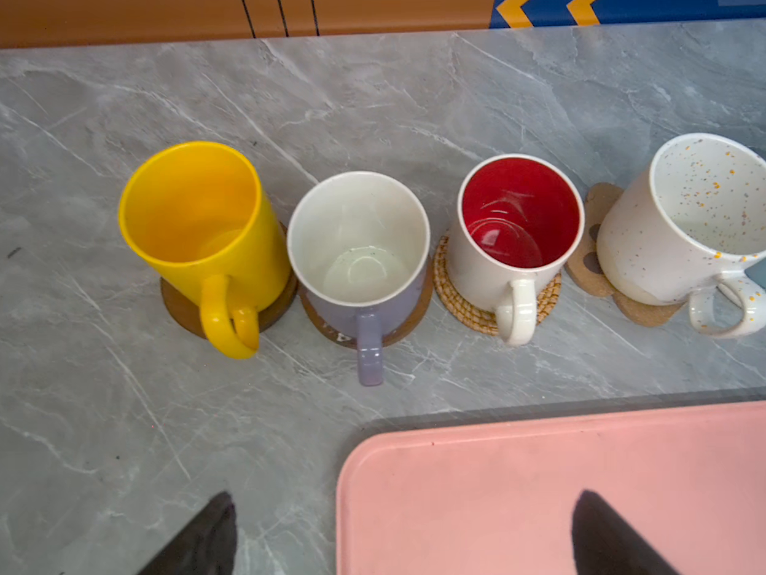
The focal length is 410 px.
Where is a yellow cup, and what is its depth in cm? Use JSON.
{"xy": [197, 221], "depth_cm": 30.3}
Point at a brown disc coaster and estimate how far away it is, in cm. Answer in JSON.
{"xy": [652, 315], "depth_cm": 33.4}
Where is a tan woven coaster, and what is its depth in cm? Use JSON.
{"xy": [476, 318], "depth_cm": 33.2}
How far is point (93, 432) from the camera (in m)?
0.297
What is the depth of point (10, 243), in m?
0.352
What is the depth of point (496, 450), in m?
0.296
